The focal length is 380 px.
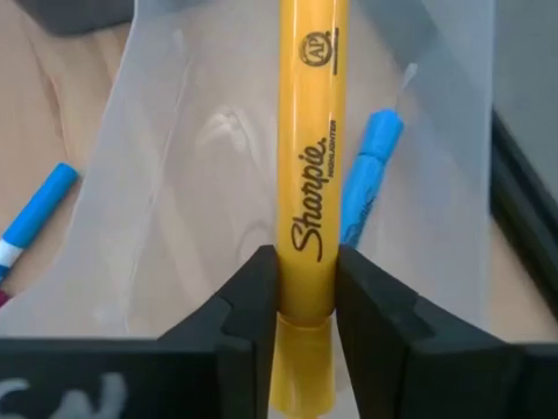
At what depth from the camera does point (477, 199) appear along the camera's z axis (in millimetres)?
200

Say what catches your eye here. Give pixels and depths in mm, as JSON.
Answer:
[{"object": "yellow Sharpie highlighter", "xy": [312, 164], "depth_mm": 95}, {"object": "blue marker", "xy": [364, 187], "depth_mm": 182}]

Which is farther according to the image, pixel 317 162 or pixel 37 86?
pixel 37 86

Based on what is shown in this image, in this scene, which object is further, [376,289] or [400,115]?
[400,115]

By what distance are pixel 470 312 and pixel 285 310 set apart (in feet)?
0.420

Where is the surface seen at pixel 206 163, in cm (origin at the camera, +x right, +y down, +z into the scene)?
(-4.0, -2.5, 20.4)

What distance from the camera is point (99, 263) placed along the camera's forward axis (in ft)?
0.621

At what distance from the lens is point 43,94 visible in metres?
0.213

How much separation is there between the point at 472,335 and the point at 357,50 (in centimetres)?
19.8

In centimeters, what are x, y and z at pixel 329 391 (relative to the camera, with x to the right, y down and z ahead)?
(1.4, 5.2, 10.7)

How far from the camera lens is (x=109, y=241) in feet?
0.631

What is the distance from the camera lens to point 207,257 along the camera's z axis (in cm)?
19.1

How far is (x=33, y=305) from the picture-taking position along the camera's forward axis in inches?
7.20

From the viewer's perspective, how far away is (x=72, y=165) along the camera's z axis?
0.202 metres

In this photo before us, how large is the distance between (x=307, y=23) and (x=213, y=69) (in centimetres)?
14.1

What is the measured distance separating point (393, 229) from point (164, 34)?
0.176m

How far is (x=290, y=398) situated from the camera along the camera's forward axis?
0.342 feet

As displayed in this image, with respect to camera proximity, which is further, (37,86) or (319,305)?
(37,86)
